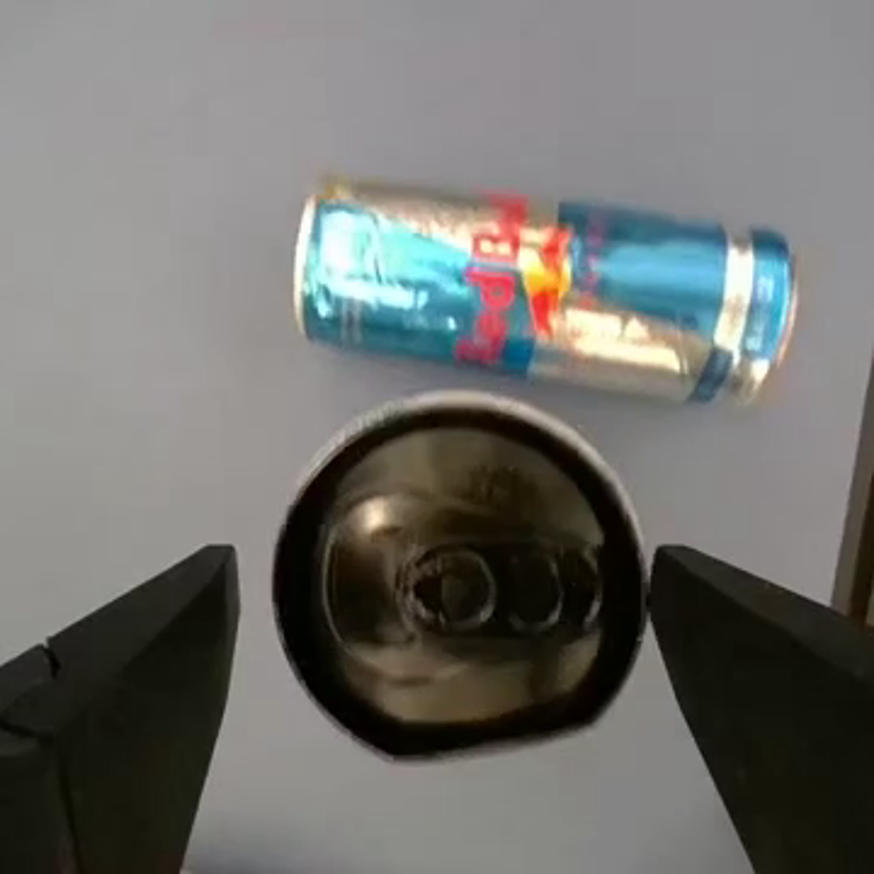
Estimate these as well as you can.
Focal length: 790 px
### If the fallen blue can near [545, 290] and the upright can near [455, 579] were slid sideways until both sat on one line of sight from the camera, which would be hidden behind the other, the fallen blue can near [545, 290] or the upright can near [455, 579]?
The fallen blue can

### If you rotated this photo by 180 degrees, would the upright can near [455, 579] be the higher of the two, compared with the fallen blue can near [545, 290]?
Yes

